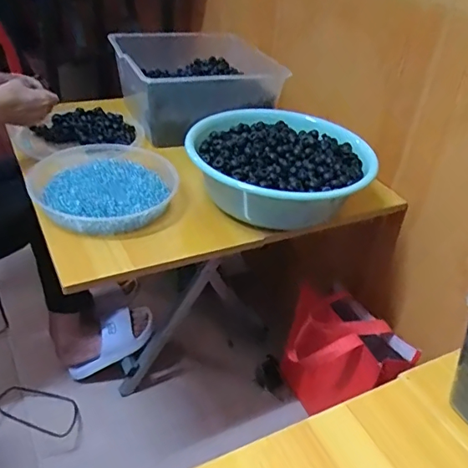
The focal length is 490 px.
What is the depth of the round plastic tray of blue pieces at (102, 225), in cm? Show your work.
Endpoints: (24, 180), (179, 180)
Actual size ≈ 25.3 cm
Size in pixels = 179 − 24 = 155 px
Depth = focal length × actual size / size in pixels = 490 × 25.3 / 155 = 80.0 cm
